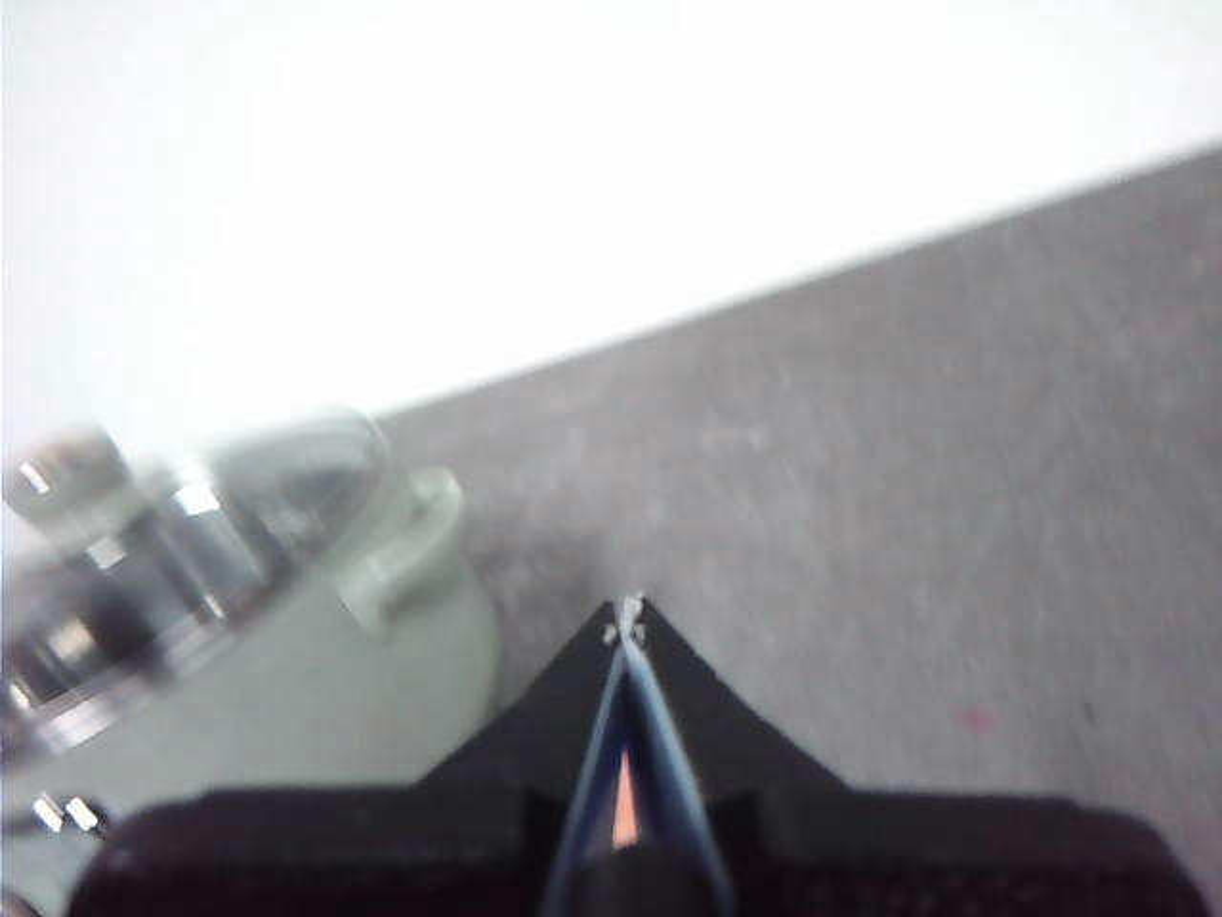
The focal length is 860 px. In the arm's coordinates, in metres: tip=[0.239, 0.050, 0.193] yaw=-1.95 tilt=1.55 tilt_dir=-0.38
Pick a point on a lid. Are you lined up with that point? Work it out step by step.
Lid: pixel (149, 619)
Spot straight below the gripper: below the image
Offset right in the image ~ -0.271 m
Offset up in the image ~ 0.248 m
Image right, in the arm's axes = (cos(yaw), sin(yaw)) = (cos(-1.95), sin(-1.95)) = (-0.370, -0.929)
Image up, in the arm's axes = (-sin(yaw), cos(yaw)) = (0.929, -0.370)
Move = offset right * image right + offset up * image up = -0.271 * (-0.370, -0.929) + 0.248 * (0.929, -0.370) = (0.331, 0.160) m
Target = tip + move = (0.239, 0.050) + (0.331, 0.160) = (0.570, 0.210) m
Distance to move = sqrt(0.331**2 + 0.160**2) = 0.368 m
Lined up (within 0.02 m)? 0.368 >= 0.02, so no
